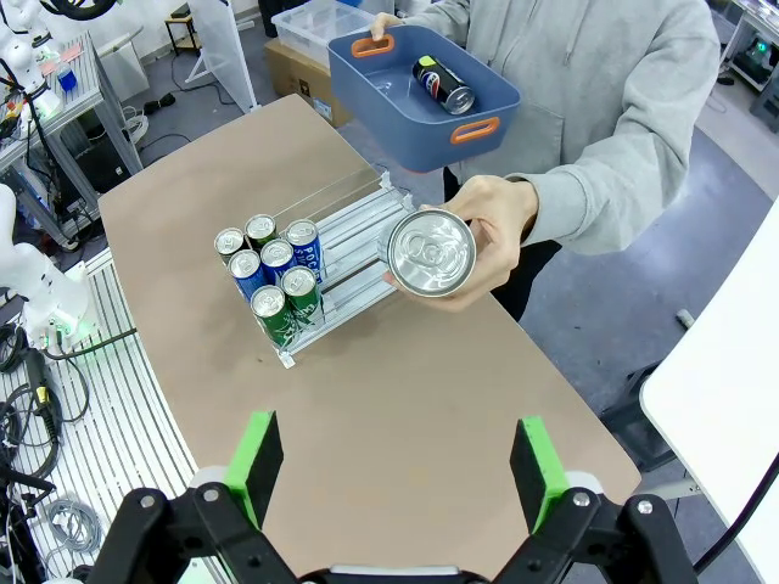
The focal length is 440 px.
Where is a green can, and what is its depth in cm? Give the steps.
Position in the image: (272, 309)
Endpoints: (261, 323), (290, 309)
Apparent size = √((290 − 261)² + (323 − 309)²) = 32 px
Actual size ≈ 4.9 cm
Depth = focal length × actual size ÷ apparent size = 440 × 4.9 ÷ 32 = 67.4 cm
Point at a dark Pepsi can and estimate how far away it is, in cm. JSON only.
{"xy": [301, 231], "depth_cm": 68.1}
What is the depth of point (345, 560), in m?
0.583
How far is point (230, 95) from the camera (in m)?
2.347
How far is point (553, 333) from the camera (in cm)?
171.7
